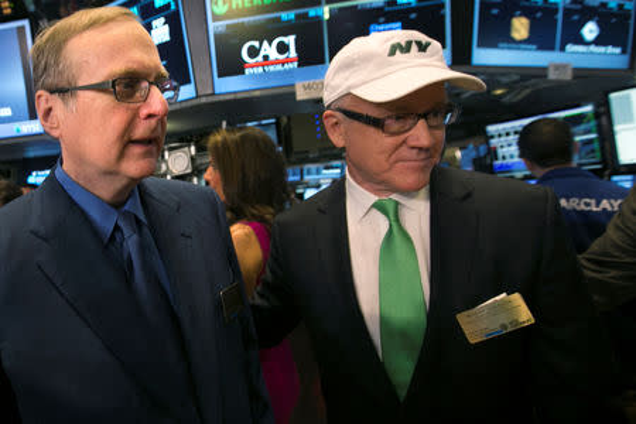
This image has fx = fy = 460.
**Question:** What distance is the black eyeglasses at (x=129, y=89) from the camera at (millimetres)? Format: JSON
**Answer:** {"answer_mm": 613}

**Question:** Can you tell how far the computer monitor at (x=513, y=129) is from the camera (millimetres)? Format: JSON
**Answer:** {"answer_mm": 1779}

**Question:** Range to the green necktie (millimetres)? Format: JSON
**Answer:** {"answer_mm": 686}

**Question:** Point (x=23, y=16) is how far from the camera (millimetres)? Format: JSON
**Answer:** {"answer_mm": 1517}

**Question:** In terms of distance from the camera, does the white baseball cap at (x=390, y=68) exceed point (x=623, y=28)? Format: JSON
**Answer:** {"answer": false}

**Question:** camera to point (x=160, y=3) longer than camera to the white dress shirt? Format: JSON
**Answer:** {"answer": true}

